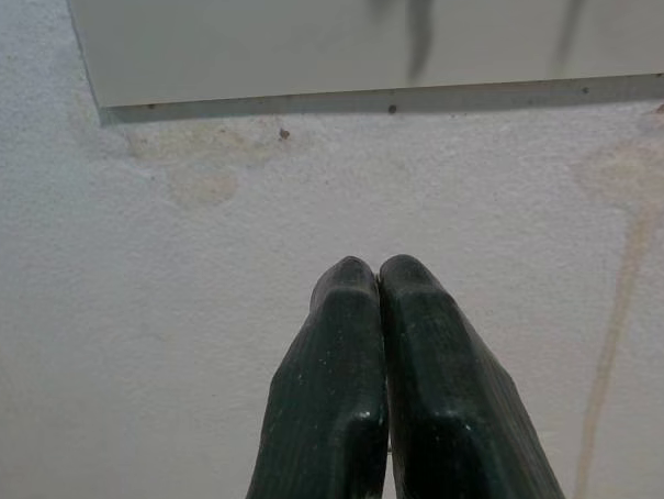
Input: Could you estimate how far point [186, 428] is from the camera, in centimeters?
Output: 33.6 cm
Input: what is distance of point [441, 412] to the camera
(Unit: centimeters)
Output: 5.7 cm
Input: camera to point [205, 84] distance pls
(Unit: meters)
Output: 0.213 m
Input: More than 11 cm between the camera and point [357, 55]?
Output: yes
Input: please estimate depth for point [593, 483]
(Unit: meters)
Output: 0.309 m
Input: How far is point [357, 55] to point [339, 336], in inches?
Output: 6.5 in
